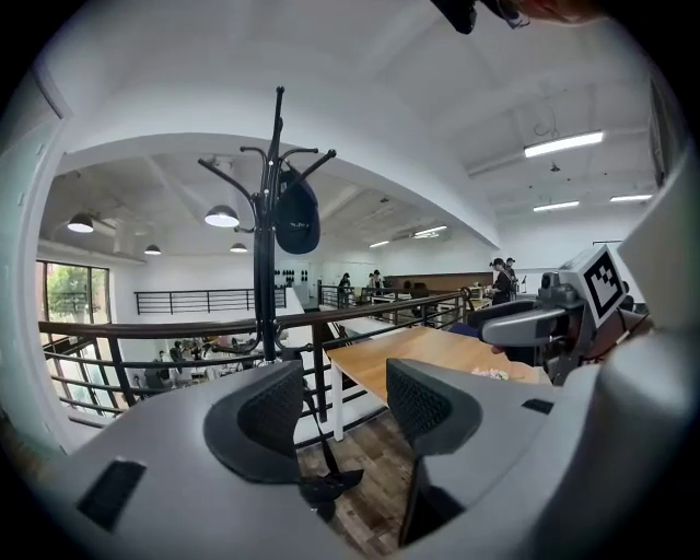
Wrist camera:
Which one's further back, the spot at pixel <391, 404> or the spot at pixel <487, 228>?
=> the spot at pixel <487, 228>
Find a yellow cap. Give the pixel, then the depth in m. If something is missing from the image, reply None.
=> None
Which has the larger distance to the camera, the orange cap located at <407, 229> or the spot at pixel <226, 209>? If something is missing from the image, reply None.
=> None
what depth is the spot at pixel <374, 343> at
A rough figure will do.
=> 1.1m
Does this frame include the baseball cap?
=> yes
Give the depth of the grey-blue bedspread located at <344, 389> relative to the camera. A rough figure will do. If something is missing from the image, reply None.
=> None
